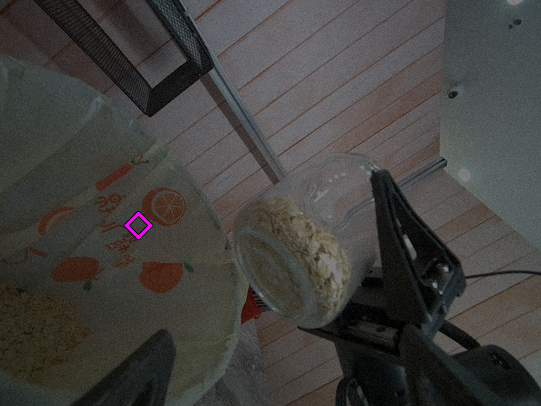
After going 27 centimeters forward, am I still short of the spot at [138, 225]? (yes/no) no
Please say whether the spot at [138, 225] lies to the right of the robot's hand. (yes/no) no
